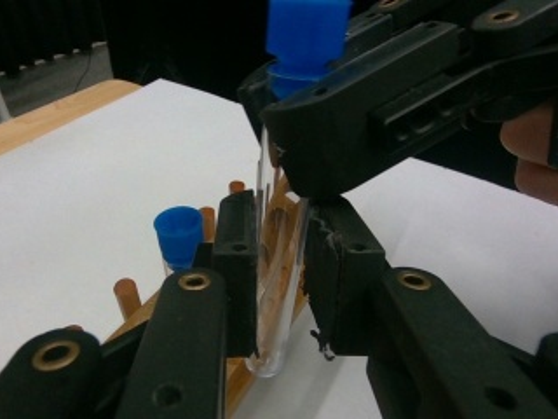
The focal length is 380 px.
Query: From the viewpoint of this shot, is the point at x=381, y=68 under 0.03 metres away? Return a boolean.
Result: False
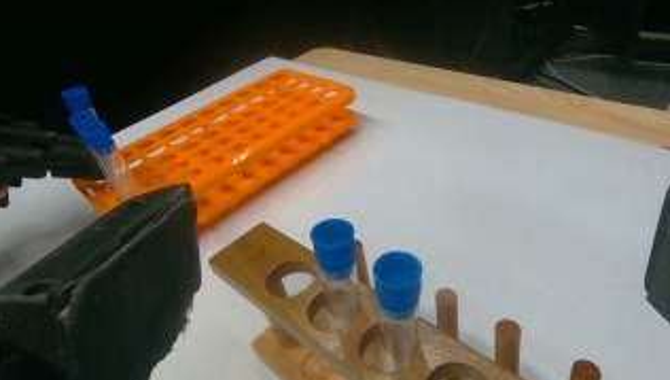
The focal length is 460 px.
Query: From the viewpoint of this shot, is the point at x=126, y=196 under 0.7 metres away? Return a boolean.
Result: True
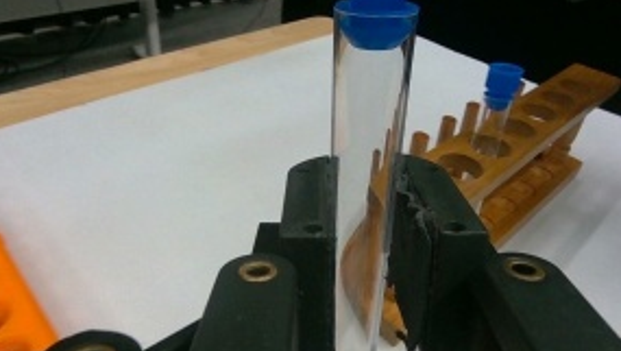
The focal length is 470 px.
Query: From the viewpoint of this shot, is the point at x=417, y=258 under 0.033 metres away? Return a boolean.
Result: False
